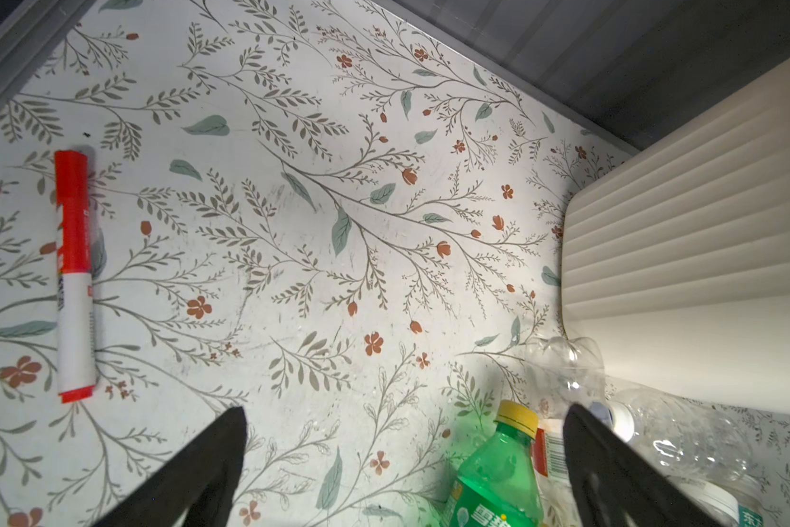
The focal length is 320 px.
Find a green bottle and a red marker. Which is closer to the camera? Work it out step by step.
Green bottle: pixel (493, 498), depth: about 21.0 cm
Red marker: pixel (77, 375), depth: about 18.1 cm
Comparison: 18.1 < 21.0
Answer: red marker
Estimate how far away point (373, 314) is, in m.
0.265
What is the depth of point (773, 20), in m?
0.339
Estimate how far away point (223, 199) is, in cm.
24.7
